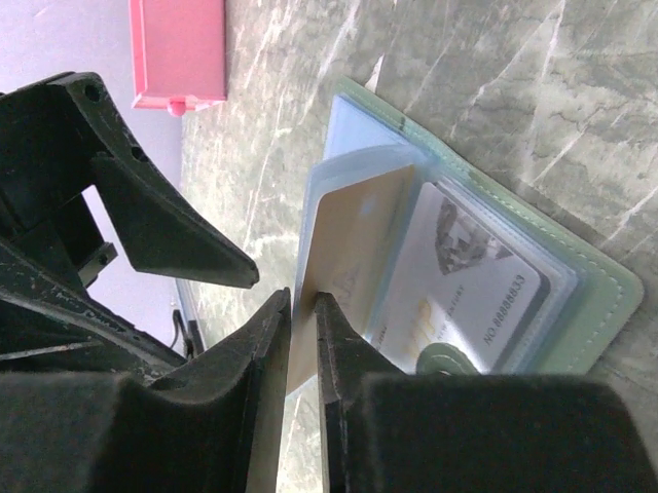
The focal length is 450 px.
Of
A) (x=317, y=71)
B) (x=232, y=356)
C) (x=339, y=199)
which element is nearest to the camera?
(x=232, y=356)

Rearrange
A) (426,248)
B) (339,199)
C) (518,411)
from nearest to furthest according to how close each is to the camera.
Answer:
(518,411)
(339,199)
(426,248)

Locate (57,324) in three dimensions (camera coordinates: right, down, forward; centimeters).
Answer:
(-9.9, 2.8, 15.9)

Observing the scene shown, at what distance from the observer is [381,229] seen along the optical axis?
0.161 m

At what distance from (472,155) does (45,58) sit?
24.96 inches

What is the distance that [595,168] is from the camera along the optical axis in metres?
0.109

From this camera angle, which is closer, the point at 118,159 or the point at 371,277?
the point at 371,277

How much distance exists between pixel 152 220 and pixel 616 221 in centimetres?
18.4

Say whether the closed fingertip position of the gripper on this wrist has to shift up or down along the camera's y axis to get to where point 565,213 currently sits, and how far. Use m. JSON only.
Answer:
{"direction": "up", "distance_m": 0.027}

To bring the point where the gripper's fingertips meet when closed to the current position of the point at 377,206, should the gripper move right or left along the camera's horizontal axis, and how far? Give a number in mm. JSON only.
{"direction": "right", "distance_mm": 26}

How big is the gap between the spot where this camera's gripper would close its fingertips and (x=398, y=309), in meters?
0.042

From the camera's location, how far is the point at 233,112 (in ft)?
1.310

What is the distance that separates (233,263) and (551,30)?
6.05 inches

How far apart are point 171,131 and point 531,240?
0.662 metres

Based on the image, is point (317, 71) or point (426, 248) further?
point (317, 71)

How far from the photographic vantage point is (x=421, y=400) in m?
0.032

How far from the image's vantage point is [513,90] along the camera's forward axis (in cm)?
12.9

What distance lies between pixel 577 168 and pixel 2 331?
202mm

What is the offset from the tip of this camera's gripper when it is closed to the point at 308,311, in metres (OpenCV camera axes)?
(0.002, 0.003, -0.005)

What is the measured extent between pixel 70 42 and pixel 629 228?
2.217 ft

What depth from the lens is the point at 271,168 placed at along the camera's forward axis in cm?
31.7

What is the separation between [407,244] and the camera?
0.547 ft

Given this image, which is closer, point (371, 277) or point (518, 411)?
point (518, 411)

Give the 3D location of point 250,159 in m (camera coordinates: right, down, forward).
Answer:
(-0.065, -0.071, 0.365)

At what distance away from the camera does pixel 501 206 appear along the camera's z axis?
13.5cm

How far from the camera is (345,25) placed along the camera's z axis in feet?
0.694

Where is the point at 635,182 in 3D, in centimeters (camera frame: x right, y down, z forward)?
(6.9, -1.4, 10.1)
